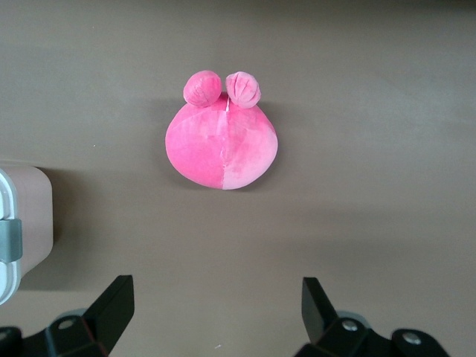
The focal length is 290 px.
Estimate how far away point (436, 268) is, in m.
0.615
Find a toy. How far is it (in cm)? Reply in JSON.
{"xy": [220, 137], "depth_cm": 42.9}
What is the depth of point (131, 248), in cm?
58.9
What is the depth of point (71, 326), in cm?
10.9
